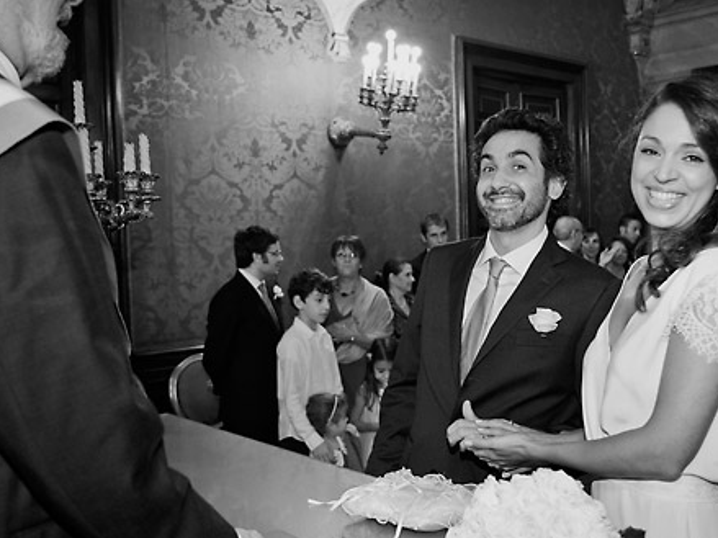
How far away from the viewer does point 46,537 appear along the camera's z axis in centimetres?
112

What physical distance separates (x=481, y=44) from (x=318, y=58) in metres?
2.00

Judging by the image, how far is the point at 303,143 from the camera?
645 cm

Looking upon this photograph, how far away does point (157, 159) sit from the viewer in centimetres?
560

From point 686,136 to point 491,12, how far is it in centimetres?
653

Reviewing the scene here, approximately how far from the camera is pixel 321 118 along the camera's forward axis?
6574 mm

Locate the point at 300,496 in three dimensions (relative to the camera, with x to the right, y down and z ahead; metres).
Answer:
(-0.14, 0.53, 1.94)

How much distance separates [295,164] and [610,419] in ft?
15.5

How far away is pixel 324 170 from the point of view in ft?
21.7

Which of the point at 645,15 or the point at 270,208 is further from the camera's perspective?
the point at 645,15

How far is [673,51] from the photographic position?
9.78 meters

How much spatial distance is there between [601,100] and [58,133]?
8892 millimetres

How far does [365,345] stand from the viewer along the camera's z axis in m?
5.52

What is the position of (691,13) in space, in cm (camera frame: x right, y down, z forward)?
(381, -292, 967)

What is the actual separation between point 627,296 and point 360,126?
4933mm

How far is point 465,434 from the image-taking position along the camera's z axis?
2.05 m

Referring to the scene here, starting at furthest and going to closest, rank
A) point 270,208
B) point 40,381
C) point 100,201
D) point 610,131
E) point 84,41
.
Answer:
1. point 610,131
2. point 270,208
3. point 84,41
4. point 100,201
5. point 40,381

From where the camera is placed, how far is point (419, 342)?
2652 millimetres

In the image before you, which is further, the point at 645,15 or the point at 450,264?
the point at 645,15

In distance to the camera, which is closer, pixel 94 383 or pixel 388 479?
pixel 94 383

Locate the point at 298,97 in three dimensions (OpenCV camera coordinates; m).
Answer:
(-0.47, -1.32, 6.41)

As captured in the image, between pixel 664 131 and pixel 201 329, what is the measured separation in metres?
4.43

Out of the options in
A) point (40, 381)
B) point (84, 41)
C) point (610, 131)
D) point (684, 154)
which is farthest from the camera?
point (610, 131)
